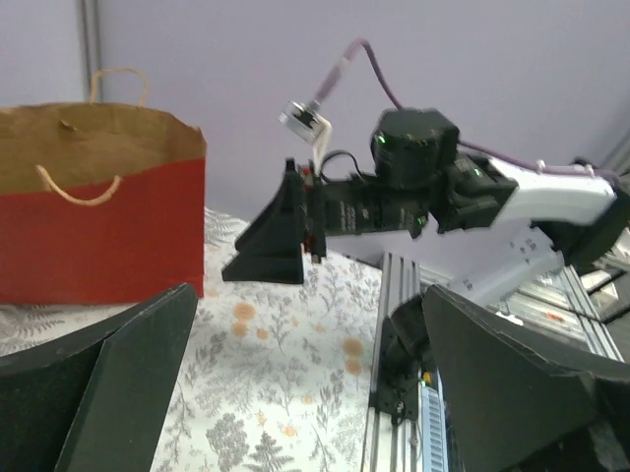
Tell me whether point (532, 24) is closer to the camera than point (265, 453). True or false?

false

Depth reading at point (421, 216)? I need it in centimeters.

roughly 38.1 centimeters

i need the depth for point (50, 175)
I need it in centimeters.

roughly 59.5 centimeters

